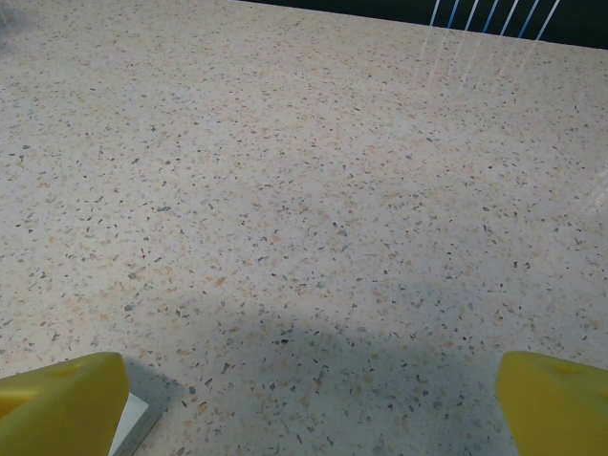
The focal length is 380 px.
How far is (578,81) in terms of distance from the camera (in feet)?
1.066

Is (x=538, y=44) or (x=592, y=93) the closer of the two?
(x=592, y=93)

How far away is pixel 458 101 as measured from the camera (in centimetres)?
29.5

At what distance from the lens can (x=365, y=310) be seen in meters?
0.180

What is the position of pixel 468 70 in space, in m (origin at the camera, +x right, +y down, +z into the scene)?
(0.144, -0.138, 0.326)

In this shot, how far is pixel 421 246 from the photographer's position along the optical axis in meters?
0.205

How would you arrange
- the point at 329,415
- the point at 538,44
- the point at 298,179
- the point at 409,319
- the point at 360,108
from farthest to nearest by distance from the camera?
the point at 538,44 → the point at 360,108 → the point at 298,179 → the point at 409,319 → the point at 329,415

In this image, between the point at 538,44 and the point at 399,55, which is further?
the point at 538,44

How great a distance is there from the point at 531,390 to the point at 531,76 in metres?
0.334

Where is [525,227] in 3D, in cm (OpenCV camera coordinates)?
(13.0, -0.1, 21.8)

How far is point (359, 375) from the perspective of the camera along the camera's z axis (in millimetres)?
161

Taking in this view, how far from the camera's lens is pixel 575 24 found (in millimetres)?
375

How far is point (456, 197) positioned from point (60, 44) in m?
0.342

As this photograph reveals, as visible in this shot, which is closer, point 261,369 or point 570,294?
point 261,369

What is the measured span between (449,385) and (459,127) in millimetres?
189

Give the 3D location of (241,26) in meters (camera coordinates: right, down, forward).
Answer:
(-0.059, -0.191, 0.354)

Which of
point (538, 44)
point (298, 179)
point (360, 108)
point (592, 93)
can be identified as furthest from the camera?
point (538, 44)

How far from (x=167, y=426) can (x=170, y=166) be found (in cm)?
14.9

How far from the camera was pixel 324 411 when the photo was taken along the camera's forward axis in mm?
151

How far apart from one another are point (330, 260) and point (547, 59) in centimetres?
31.3

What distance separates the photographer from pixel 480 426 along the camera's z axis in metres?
0.150

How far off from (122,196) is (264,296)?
10.6 centimetres

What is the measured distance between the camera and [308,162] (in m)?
0.243
